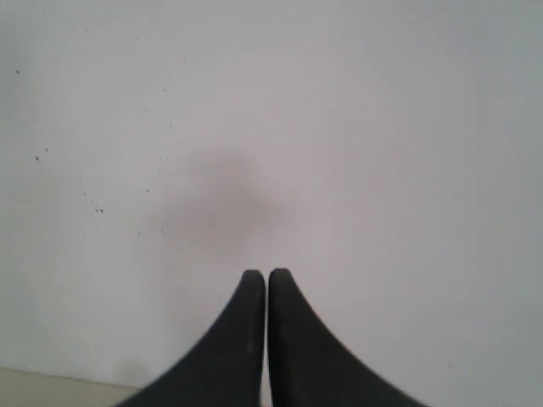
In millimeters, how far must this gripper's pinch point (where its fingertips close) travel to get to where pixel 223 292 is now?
515

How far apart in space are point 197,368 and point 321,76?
1.528ft

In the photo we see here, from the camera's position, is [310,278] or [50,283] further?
[50,283]

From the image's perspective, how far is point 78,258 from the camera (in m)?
0.696

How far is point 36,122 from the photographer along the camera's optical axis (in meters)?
0.660

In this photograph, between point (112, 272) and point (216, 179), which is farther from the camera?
point (112, 272)

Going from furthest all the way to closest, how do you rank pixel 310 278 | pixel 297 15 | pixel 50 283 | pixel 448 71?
pixel 50 283
pixel 310 278
pixel 297 15
pixel 448 71

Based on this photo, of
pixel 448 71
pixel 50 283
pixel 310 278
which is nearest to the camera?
pixel 448 71

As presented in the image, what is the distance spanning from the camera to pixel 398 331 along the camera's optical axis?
54.1 cm

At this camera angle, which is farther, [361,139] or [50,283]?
[50,283]

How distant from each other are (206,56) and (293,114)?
0.137 meters

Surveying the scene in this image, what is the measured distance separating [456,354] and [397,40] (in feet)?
1.268

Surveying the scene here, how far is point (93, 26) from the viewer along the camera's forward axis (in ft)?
1.933

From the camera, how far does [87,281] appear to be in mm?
700

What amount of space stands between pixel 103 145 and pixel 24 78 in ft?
0.539

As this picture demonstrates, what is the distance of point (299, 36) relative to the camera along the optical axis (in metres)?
0.500

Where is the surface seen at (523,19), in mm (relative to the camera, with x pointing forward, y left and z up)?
(424, -255, 168)

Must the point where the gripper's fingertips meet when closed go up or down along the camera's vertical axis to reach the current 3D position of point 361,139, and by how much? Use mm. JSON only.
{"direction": "up", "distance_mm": 87}

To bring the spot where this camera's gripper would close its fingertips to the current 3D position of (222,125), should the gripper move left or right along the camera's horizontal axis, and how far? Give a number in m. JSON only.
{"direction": "left", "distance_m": 0.063}

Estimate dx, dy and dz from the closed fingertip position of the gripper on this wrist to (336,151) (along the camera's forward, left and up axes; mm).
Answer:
(394, -82, 74)

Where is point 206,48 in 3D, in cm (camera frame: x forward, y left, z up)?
(54.1, 8.2, 17.7)

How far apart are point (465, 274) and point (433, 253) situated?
42mm

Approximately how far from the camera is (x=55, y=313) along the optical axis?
0.742 m

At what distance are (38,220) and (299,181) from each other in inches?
18.23

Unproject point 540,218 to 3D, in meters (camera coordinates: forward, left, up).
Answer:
(0.458, -0.294, -0.035)

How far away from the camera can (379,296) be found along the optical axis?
1.766ft

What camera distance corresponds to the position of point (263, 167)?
0.551 metres
